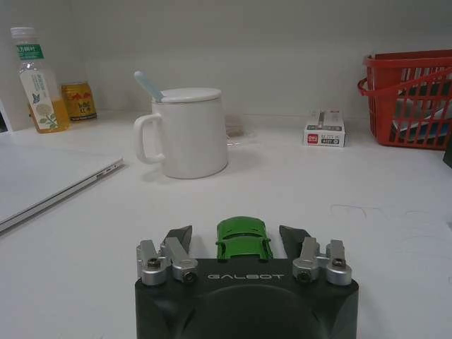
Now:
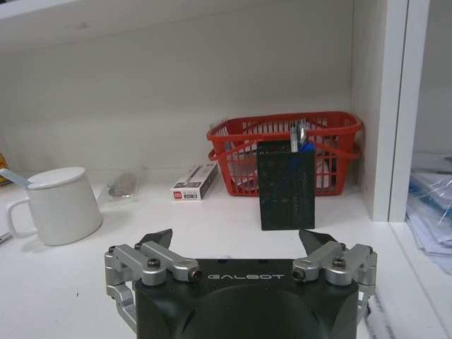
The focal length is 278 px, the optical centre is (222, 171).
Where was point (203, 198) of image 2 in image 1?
[344, 145]
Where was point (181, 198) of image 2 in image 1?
[317, 142]
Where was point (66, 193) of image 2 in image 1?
[204, 114]
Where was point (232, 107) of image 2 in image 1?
[375, 40]
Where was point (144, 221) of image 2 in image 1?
[282, 163]
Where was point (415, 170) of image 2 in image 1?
out of view
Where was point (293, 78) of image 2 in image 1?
out of view
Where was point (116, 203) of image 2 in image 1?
[234, 143]
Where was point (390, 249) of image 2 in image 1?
out of view
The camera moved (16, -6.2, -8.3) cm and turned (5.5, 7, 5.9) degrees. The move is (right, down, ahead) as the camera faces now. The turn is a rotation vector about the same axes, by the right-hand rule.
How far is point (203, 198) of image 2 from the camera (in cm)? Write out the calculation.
Same point in image 1: (344, 145)
Lens distortion: small
Without the rotation = (344, 145) rotated by (-5.5, -7, -5.9) degrees = (303, 162)
Disparity in x = 303 - 203 = 100 px
Pixels from centre = 303 - 222 = 81 px
Depth = (focal length × move right - pixels from centre × move ahead) / disparity = (278 × 16 - 81 × (-8.3)) / 100 = (4448 - (-672.3)) / 100 = 5120.3 / 100 = 51.2 cm
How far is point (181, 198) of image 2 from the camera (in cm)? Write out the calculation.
Same point in image 1: (317, 142)
Lens distortion: small
Without the rotation = (317, 142) rotated by (-5.5, -7, -5.9) degrees = (278, 162)
Disparity in x = 278 - 181 = 97 px
Pixels from centre = 278 - 222 = 56 px
Depth = (focal length × move right - pixels from centre × move ahead) / disparity = (278 × 16 - 56 × (-8.3)) / 97 = (4448 - (-464.8)) / 97 = 4912.8 / 97 = 50.6 cm
